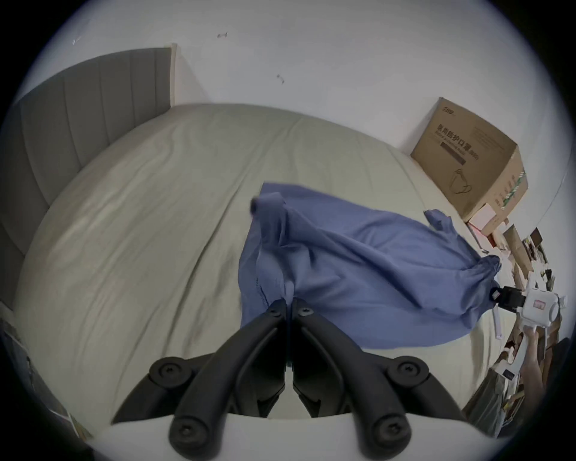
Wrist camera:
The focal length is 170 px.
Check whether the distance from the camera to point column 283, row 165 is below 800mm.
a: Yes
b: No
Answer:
a
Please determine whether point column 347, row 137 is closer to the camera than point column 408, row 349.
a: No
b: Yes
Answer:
a
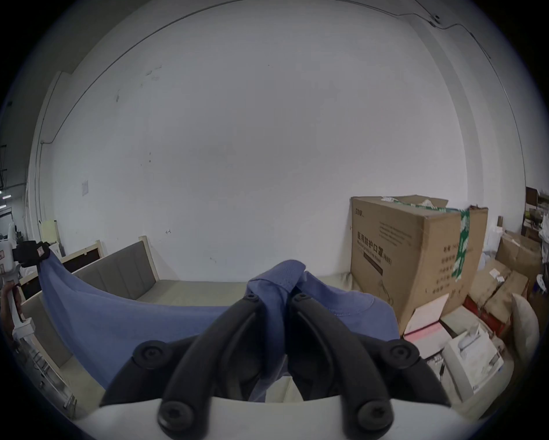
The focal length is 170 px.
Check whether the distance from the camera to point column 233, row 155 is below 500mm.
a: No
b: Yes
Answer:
a
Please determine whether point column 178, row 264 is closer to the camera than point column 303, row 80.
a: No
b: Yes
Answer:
a
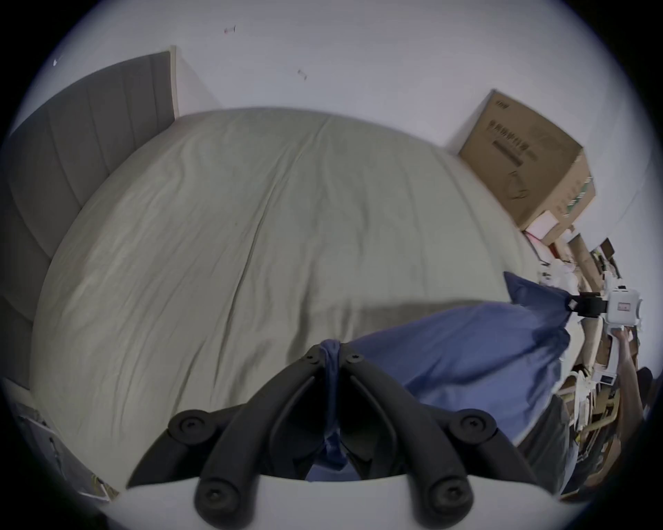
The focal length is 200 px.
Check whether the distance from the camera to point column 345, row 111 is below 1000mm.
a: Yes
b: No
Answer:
a
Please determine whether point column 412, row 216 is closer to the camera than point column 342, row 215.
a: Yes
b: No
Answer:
b
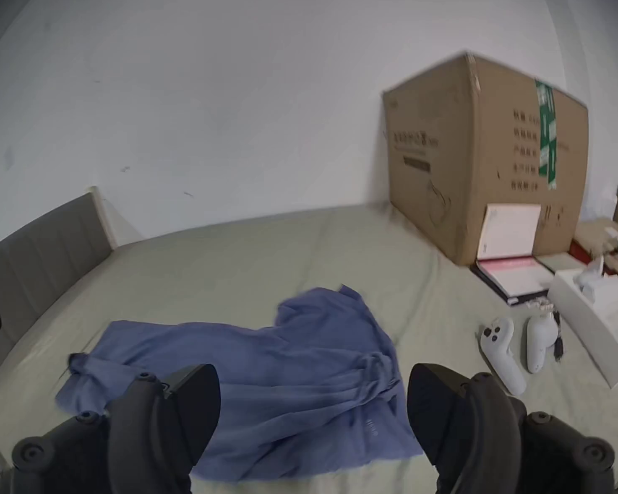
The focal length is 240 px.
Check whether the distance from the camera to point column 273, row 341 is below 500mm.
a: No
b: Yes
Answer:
b
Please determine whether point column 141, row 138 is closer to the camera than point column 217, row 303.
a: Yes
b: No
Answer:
b
